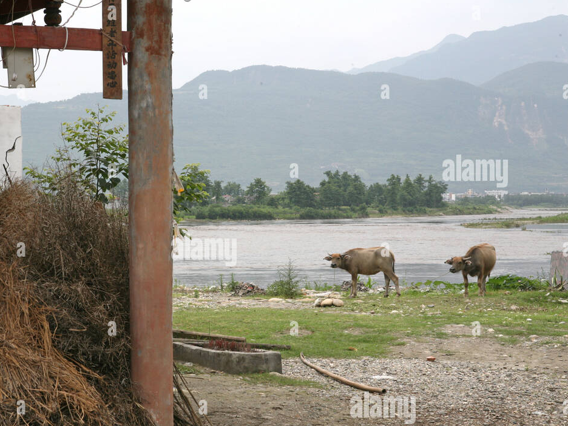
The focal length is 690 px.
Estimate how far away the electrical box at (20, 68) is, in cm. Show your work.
Edges: (18, 47), (18, 88)
Actual size ≈ 34.1 cm
Apparent size = 88 − 47 = 41 px
Distance from the camera = focal length × actual size / apparent size = 690 × 34.1 / 41 = 573.9 cm
